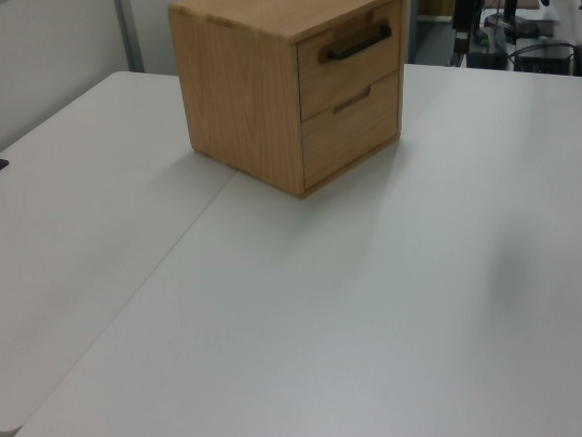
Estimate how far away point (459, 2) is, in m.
0.93
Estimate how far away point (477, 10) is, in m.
0.96
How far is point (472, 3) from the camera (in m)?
0.93
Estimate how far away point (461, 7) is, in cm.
93.6
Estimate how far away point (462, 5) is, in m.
0.94
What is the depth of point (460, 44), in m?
0.98
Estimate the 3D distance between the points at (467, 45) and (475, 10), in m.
0.05
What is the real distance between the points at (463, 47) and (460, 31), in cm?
2.4
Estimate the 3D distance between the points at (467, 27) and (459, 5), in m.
0.03
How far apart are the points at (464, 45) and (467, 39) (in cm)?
1.0
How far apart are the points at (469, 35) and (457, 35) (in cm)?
1.8
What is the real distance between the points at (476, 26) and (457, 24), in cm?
12.5
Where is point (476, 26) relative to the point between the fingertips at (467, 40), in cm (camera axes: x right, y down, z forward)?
2.2, -3.0, 2.4
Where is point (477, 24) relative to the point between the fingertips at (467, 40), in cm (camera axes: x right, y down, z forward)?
2.3, -3.2, 2.2
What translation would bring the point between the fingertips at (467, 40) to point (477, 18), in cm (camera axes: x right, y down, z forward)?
2.2, -3.9, 1.6
